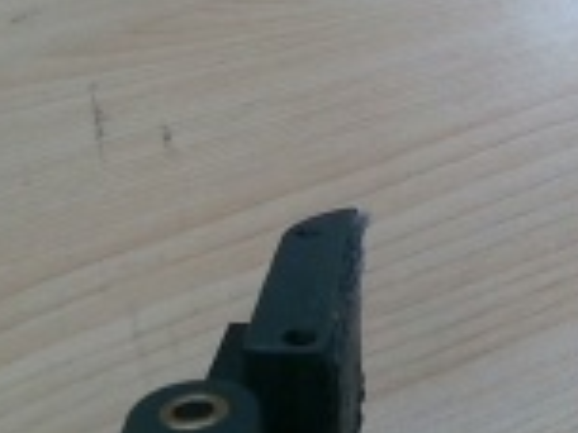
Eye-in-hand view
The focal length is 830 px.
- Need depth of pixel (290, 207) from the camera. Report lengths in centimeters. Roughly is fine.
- 25 centimeters
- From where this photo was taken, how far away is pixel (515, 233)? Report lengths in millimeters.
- 227 millimeters
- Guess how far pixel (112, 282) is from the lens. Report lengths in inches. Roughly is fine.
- 9 inches
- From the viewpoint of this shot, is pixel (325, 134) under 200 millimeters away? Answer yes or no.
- No
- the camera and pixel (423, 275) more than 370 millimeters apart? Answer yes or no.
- No
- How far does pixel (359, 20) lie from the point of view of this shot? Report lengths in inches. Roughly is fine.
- 12 inches
